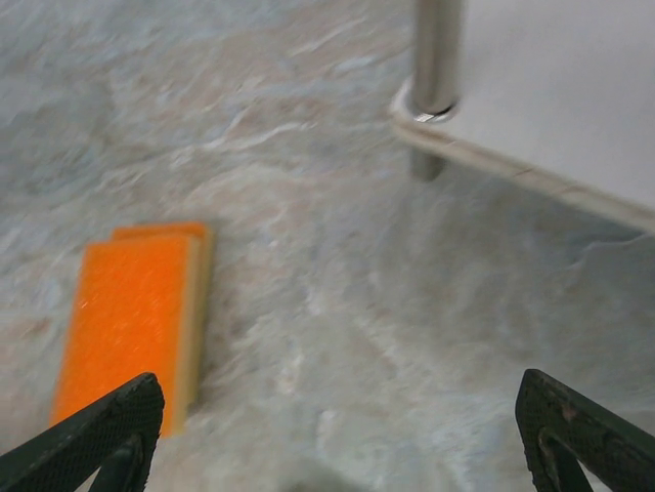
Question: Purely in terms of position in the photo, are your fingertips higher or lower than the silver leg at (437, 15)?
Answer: The fingertips are lower in the photo.

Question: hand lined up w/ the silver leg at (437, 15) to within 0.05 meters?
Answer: No.

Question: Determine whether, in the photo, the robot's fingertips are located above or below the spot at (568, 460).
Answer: In the photo, the robot's fingertips are above the spot at (568, 460).

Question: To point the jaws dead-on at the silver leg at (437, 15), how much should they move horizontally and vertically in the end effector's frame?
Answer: The in-plane displacement from the gripper axis to the silver leg at (437, 15) amounts to 4.1 centimeters to the right and 8.7 centimeters up.

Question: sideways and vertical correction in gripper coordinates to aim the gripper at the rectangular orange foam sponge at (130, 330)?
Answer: The sideways and vertical offset from the gripper's axis to the rectangular orange foam sponge at (130, 330) is 11.5 centimeters to the left and 6.6 centimeters down.

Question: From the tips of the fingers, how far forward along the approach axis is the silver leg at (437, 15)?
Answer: Around 12.3 centimeters to go.

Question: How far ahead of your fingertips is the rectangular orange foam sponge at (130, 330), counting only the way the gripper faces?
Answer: The rectangular orange foam sponge at (130, 330) is 10.7 centimeters ahead.

